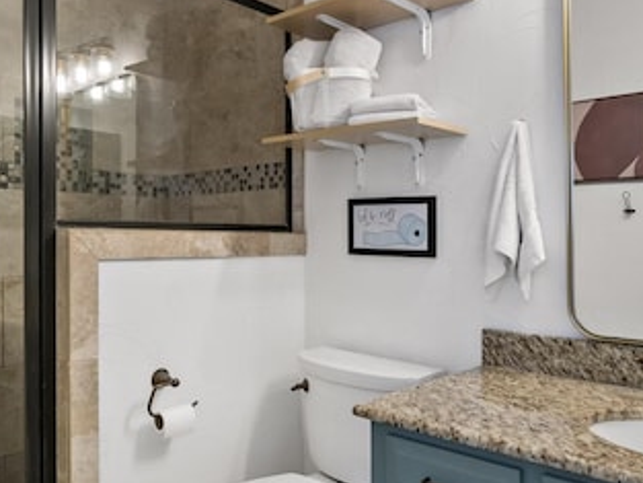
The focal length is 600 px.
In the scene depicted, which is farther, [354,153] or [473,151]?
[354,153]

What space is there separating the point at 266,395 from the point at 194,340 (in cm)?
38

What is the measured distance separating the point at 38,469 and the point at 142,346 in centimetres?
42

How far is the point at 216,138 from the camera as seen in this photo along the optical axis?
7.53ft

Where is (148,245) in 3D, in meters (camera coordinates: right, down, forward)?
(-0.50, 0.01, 1.79)

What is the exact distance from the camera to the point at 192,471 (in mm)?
1904

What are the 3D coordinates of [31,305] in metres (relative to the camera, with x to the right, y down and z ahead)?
(-0.79, 0.18, 1.69)

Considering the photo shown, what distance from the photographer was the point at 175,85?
2.22 m

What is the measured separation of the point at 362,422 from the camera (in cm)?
174

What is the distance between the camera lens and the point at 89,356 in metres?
1.66

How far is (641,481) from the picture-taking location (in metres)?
0.89

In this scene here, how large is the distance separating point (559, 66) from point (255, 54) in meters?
1.15

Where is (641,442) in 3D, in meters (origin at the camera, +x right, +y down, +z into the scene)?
(0.68, 0.42, 1.22)

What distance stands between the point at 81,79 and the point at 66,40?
0.41 ft

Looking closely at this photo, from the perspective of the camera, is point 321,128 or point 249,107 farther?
point 249,107

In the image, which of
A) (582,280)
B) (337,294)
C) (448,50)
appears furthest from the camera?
(337,294)

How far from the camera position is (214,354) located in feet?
6.48

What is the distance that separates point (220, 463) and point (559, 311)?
1.19m

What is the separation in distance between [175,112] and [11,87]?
0.59 m

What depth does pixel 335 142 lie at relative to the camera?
1999 millimetres

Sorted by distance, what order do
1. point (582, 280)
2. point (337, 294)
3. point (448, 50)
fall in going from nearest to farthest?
point (582, 280), point (448, 50), point (337, 294)

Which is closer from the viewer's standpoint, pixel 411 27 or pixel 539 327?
pixel 539 327

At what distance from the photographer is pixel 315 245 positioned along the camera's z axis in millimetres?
2249
